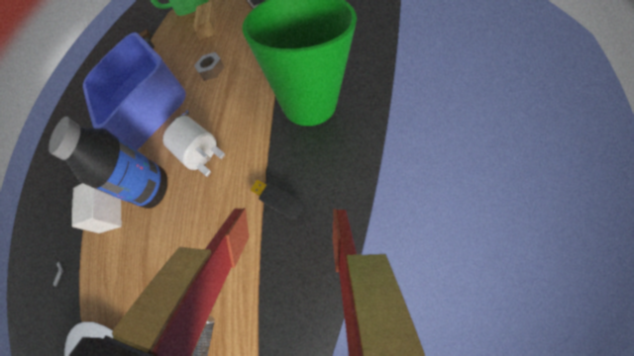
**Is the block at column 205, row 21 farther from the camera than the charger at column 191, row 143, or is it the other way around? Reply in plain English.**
Between the block at column 205, row 21 and the charger at column 191, row 143, the greater distance from the camera belongs to the block.

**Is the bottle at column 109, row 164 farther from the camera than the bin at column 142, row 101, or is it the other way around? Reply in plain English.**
Between the bottle at column 109, row 164 and the bin at column 142, row 101, the greater distance from the camera belongs to the bin.

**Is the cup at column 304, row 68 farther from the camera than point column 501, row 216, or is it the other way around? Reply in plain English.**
Between the cup at column 304, row 68 and point column 501, row 216, the greater distance from the camera belongs to point column 501, row 216.

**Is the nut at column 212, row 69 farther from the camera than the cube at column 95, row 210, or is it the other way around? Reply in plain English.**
Between the nut at column 212, row 69 and the cube at column 95, row 210, the greater distance from the camera belongs to the nut.

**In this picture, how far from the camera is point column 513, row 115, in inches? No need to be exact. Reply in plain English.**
The distance from the camera to point column 513, row 115 is 48 inches.

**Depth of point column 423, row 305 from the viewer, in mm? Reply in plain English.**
In camera coordinates, point column 423, row 305 has a depth of 931 millimeters.

